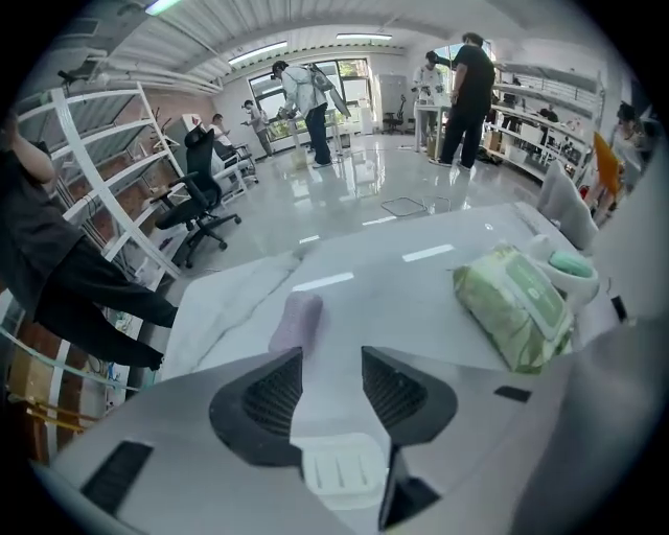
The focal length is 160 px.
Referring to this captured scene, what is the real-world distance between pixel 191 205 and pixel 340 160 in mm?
2143

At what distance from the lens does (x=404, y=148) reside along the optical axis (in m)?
2.25

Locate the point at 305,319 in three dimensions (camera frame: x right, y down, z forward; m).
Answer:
(-0.031, 0.056, 0.175)

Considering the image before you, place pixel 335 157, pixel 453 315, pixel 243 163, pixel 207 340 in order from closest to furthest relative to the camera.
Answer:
1. pixel 453 315
2. pixel 207 340
3. pixel 243 163
4. pixel 335 157

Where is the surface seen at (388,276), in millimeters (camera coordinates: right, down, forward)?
(85, 8, 231)

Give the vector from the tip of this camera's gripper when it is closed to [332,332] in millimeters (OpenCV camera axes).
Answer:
(-7, 26, 83)

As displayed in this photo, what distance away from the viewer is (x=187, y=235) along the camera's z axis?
1265mm

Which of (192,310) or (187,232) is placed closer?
(192,310)

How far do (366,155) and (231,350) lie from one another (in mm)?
2915

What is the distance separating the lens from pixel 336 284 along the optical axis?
9.39 inches

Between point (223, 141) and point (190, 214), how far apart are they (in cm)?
277.6

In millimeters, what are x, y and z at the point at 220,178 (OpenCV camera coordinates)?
(-1520, -1259, 1681)

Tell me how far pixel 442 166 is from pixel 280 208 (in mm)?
2063

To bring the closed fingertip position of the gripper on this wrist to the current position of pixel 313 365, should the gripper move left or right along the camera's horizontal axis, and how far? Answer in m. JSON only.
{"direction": "left", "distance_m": 0.031}

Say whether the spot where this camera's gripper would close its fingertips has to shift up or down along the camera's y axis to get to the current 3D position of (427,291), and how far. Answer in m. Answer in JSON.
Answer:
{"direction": "up", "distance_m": 0.025}

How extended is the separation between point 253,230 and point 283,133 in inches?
190.28

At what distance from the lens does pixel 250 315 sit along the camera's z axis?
228mm

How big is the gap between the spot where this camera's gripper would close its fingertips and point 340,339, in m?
0.08

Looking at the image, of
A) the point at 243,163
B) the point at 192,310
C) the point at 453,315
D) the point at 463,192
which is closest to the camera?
the point at 453,315

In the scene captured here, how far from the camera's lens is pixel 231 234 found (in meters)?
1.30

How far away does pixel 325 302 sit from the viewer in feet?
0.73

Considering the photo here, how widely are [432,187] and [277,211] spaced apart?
57.97 inches

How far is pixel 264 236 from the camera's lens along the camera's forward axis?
1157 mm

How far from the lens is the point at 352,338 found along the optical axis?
0.18 m

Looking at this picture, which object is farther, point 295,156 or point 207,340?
point 295,156

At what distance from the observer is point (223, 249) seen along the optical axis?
1166 millimetres

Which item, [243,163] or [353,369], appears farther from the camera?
[243,163]
